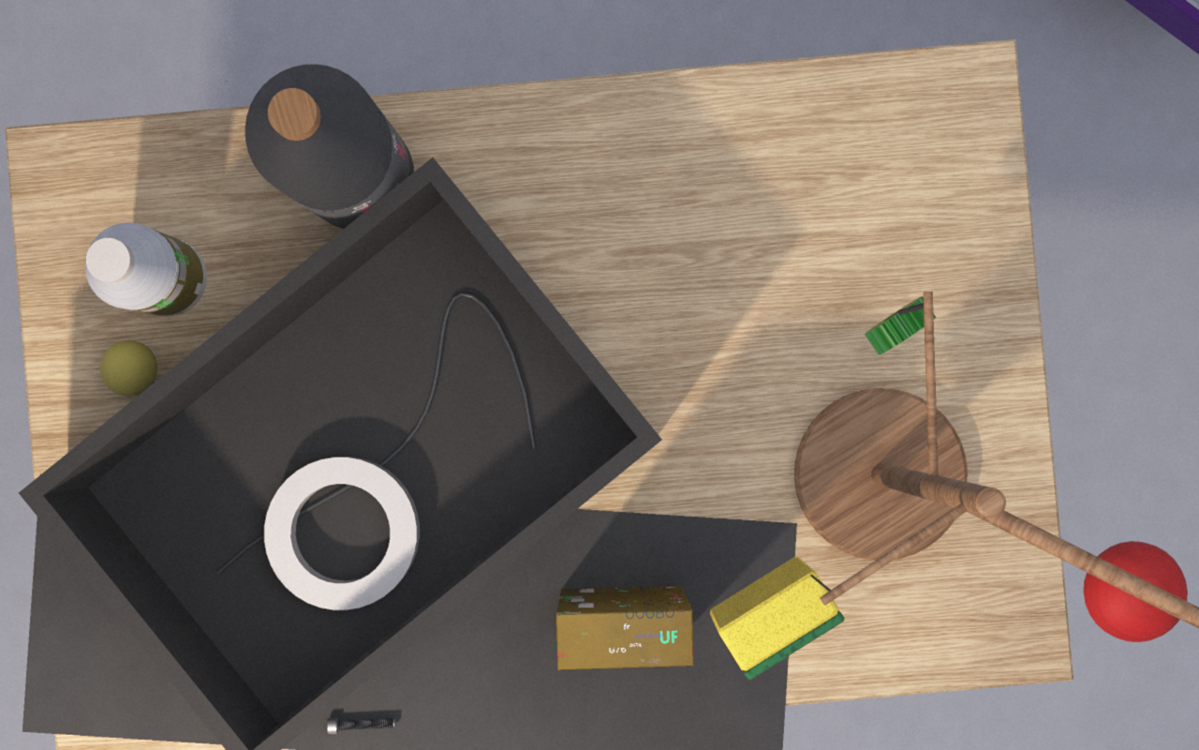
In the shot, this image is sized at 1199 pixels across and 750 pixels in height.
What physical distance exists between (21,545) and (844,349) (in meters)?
1.230

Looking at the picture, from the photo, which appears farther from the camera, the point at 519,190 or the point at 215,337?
the point at 519,190

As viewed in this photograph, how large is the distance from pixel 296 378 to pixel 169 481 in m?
0.127

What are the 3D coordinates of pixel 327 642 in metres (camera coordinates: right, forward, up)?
(-0.211, 1.438, -0.207)

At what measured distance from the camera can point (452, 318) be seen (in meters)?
1.441

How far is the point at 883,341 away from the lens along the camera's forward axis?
1.315 metres

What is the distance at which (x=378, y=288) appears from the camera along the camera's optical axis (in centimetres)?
144.1

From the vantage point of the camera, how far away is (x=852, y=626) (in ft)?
4.729

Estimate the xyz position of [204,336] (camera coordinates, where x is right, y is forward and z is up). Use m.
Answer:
(-0.307, 1.444, 0.030)

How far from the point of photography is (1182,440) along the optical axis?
2261mm

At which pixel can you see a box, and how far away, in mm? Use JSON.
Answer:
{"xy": [624, 627], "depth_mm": 1270}

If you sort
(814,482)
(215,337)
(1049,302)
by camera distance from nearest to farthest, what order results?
(215,337), (814,482), (1049,302)

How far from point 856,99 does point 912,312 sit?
221 mm

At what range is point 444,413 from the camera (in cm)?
144.0

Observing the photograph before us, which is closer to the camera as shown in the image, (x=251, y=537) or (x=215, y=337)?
(x=215, y=337)

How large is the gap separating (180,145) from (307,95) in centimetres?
34.5

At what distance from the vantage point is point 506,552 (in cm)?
132.2

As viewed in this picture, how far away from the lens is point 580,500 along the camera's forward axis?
1.322 m
